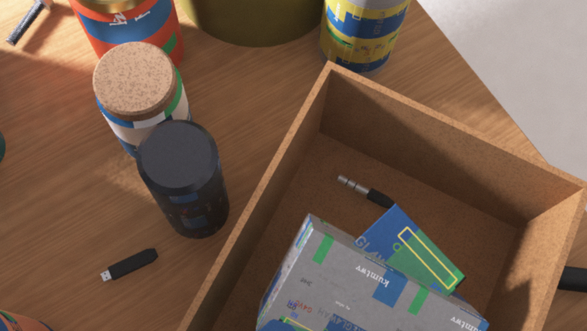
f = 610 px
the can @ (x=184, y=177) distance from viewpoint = 390 millimetres
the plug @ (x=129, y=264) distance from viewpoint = 498 millimetres
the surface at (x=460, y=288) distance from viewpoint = 505 millimetres
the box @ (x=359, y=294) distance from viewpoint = 361 millimetres
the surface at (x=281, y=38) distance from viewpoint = 567 millimetres
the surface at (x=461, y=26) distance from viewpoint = 1545 millimetres
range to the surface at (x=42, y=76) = 557 millimetres
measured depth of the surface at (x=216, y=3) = 515 millimetres
